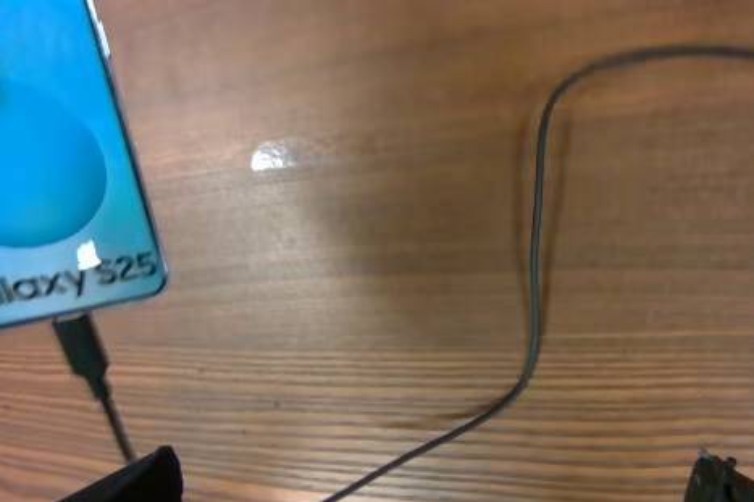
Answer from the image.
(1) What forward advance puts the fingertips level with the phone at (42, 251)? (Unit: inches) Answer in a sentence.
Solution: Measured along the approach axis, the fingertips are short of the phone at (42, 251) by 3.3 inches.
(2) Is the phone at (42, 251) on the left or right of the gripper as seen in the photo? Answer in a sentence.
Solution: The phone at (42, 251) lies to the gripper's left.
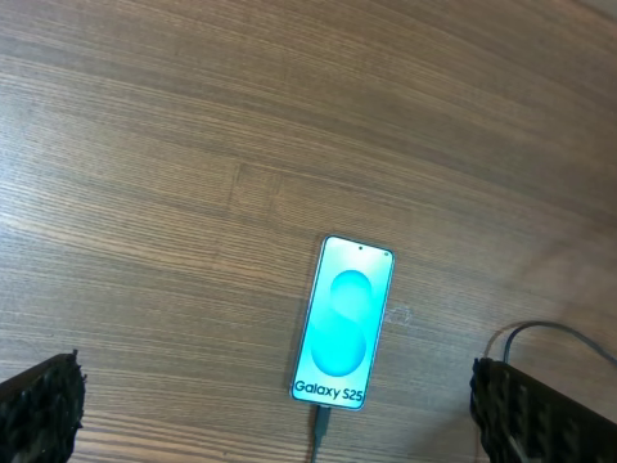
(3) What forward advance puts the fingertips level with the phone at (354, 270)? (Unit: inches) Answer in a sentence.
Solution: Measured along the approach axis, the fingertips are short of the phone at (354, 270) by 9.9 inches.
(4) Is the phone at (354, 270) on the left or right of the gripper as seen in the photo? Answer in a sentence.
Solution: The phone at (354, 270) lies to the gripper's right.
